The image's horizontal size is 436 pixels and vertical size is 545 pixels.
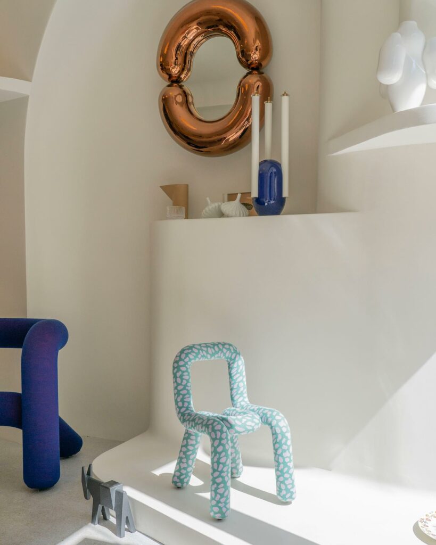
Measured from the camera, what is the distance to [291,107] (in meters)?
2.29

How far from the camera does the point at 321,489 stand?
6.04 ft

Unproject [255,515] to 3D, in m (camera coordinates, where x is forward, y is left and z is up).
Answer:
(1.69, -0.12, -0.77)

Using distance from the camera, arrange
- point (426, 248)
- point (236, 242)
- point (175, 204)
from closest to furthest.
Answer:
point (426, 248) → point (236, 242) → point (175, 204)

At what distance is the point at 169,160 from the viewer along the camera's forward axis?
2.58 metres

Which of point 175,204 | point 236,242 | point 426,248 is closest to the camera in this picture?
point 426,248

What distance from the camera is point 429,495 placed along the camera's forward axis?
1772 mm

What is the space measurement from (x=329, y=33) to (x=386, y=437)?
1.48m

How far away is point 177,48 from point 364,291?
1.37 meters

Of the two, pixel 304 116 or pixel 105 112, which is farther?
pixel 105 112

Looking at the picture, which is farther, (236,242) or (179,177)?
(179,177)

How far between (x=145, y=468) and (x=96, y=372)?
856mm

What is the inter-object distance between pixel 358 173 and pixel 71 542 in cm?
160

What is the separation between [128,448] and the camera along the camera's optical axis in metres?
2.24

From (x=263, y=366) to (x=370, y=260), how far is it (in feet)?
1.88

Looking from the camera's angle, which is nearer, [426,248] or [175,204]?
[426,248]

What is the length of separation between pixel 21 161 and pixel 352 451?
2151 millimetres

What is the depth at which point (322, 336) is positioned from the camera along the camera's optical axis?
76.0 inches

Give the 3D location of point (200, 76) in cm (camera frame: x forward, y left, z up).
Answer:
(241, 8, 89)

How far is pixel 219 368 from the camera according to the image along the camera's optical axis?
215cm

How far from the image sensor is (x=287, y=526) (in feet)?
5.35

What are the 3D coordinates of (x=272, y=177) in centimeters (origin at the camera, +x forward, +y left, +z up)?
(206, -21, 37)

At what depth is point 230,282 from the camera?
82.6 inches
